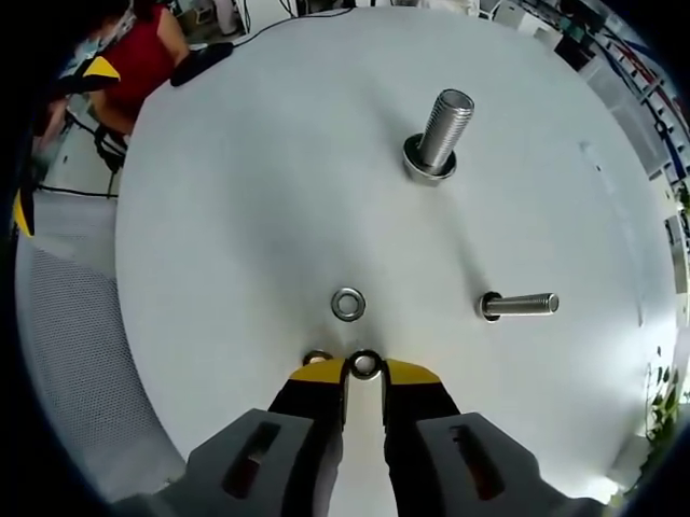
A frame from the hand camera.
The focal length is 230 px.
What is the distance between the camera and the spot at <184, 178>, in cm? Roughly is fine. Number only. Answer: 15
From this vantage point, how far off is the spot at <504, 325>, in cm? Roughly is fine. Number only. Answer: 13
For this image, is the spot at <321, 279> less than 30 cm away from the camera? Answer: yes
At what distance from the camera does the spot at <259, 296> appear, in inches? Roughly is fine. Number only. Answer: 5
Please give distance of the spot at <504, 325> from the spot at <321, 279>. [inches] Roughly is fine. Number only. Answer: 5
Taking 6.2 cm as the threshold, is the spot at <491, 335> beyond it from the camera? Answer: yes
